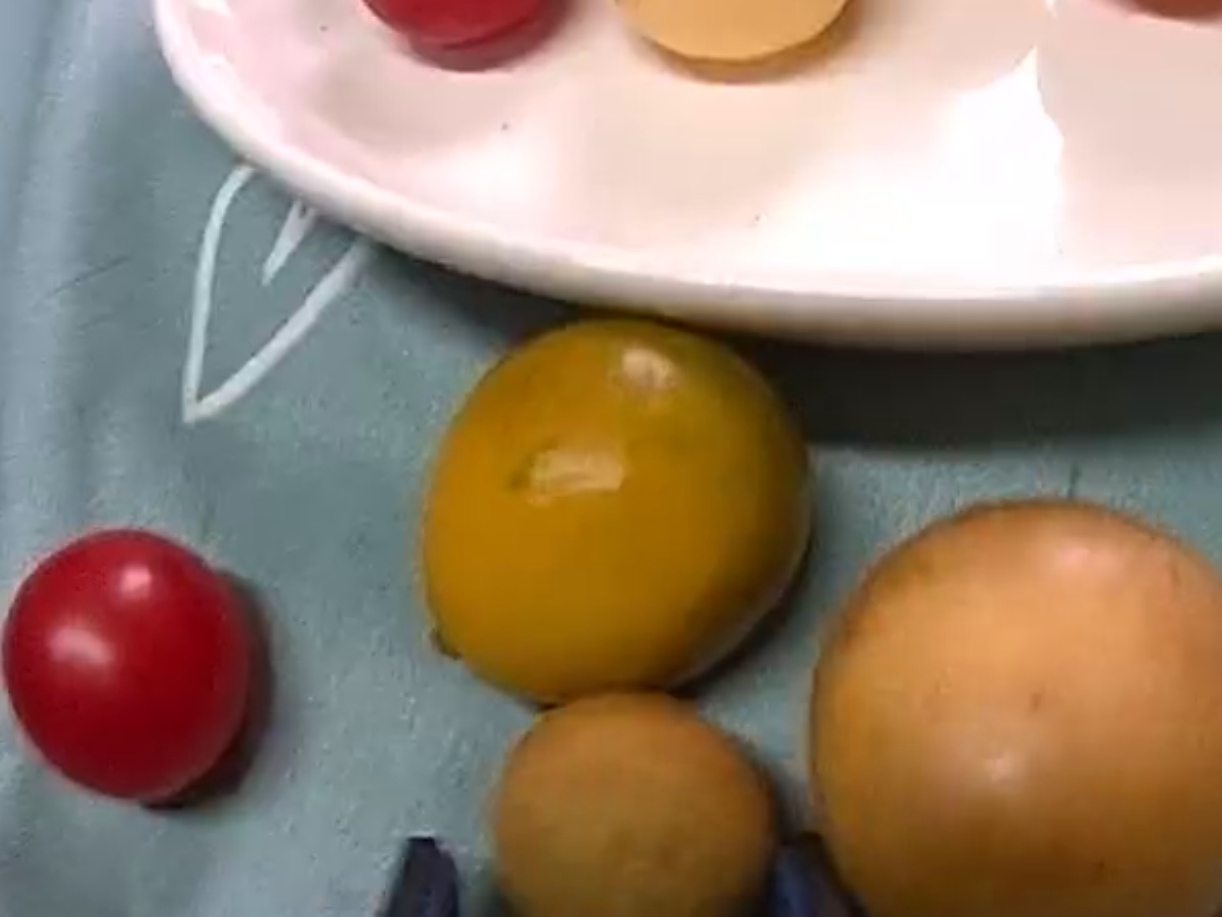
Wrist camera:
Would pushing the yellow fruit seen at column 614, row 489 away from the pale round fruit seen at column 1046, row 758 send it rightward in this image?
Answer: no
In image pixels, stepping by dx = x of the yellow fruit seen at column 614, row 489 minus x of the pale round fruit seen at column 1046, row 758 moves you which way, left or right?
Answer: left
